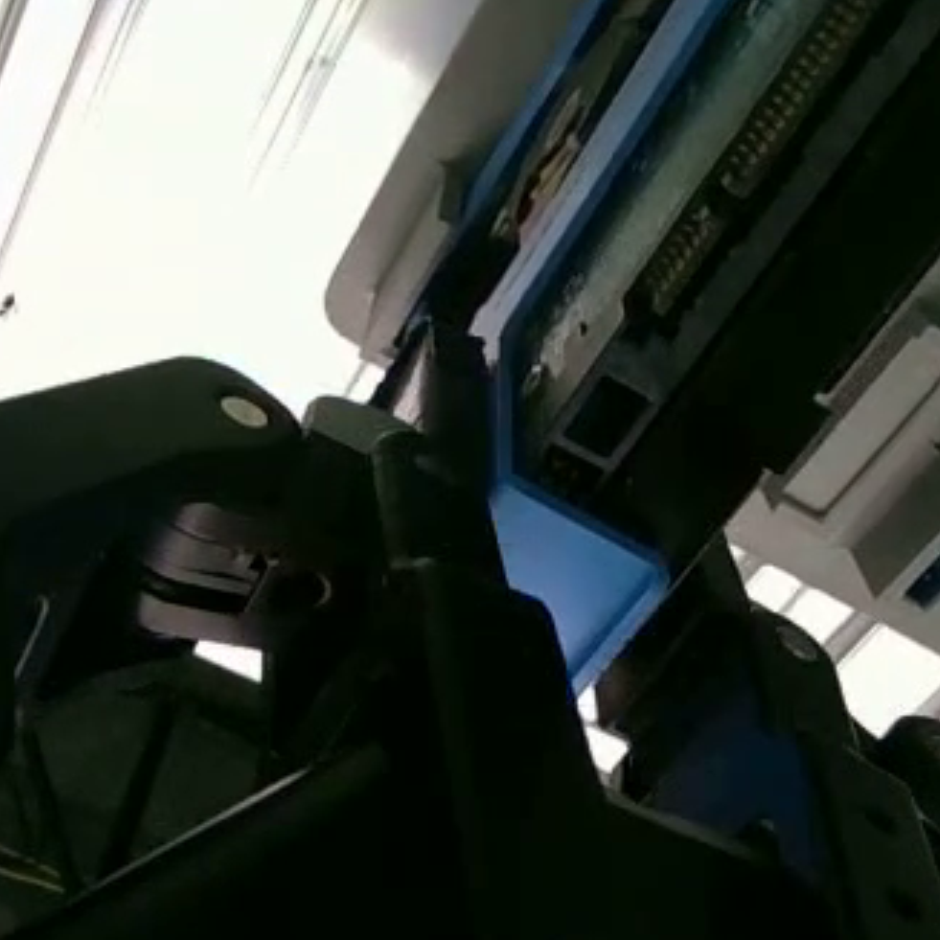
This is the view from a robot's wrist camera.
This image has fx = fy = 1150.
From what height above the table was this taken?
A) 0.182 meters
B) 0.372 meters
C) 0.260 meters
C
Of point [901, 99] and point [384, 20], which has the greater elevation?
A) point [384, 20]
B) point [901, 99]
B
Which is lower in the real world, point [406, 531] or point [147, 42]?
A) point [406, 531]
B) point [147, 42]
B
